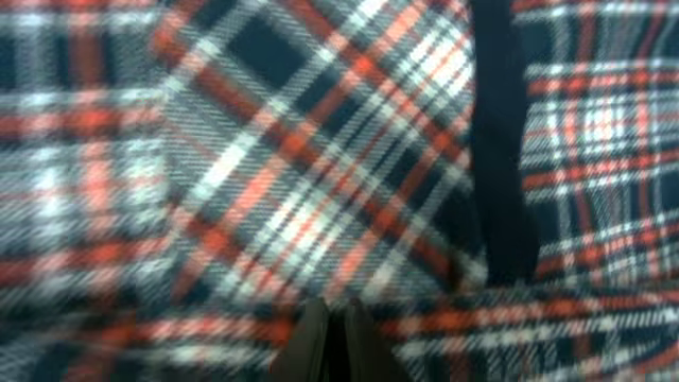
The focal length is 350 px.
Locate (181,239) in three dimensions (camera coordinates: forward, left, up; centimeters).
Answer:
(9.9, 4.6, -1.4)

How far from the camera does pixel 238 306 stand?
10.1 centimetres

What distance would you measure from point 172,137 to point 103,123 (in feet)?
0.06

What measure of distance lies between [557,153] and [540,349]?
7.9cm

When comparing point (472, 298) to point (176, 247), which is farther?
point (472, 298)

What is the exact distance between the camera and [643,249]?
155 millimetres

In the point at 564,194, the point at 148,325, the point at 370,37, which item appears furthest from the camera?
the point at 564,194

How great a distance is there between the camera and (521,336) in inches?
4.74

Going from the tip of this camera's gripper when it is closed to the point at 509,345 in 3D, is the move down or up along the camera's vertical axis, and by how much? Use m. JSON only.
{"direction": "down", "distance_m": 0.020}

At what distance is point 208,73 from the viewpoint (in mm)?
105

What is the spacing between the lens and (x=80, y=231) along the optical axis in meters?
0.09

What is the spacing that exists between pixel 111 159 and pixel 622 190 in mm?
200

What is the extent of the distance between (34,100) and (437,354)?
13.9cm

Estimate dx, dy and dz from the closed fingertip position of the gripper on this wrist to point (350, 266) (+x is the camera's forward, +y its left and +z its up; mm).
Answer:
(17, -4, 9)

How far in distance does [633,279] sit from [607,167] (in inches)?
2.02

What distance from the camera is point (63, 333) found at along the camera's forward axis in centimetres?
8.8

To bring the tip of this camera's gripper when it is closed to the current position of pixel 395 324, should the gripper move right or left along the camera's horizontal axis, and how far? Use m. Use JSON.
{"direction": "right", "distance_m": 0.019}

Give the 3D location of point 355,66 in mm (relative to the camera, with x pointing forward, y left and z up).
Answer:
(117, -5, 43)

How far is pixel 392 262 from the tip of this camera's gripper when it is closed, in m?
0.03

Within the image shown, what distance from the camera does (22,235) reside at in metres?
0.09

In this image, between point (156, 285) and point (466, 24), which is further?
point (466, 24)

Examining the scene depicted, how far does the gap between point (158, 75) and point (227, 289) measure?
0.218ft

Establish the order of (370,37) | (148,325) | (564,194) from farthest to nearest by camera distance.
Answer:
(564,194) > (370,37) > (148,325)

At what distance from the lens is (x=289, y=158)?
4.30 inches

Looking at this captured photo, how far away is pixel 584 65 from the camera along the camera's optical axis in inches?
5.87

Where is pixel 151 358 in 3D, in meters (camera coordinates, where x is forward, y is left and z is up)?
(0.091, 0.051, -0.045)

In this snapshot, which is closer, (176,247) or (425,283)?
(176,247)
